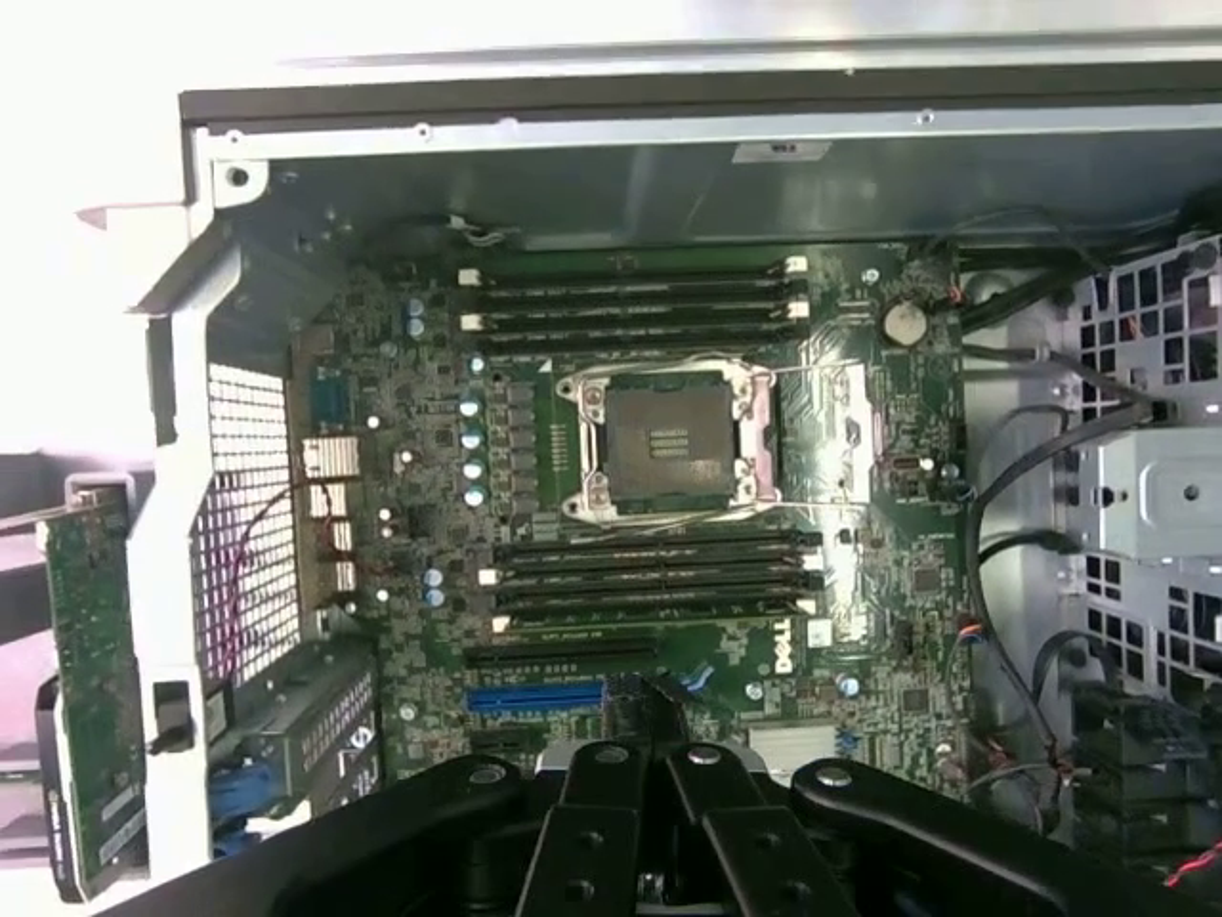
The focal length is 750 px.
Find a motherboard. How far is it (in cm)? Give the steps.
Position in the image: (650, 480)
Edges: (310, 518), (961, 518)
Apparent size = 961 − 310 = 651 px
Real size ≈ 30.2 cm
Distance = focal length × real size ÷ apparent size = 750 × 30.2 ÷ 651 = 34.8 cm
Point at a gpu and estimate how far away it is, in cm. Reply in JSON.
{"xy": [94, 667], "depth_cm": 30.1}
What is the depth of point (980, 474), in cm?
36.7
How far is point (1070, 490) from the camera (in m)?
0.380
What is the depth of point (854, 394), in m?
0.304
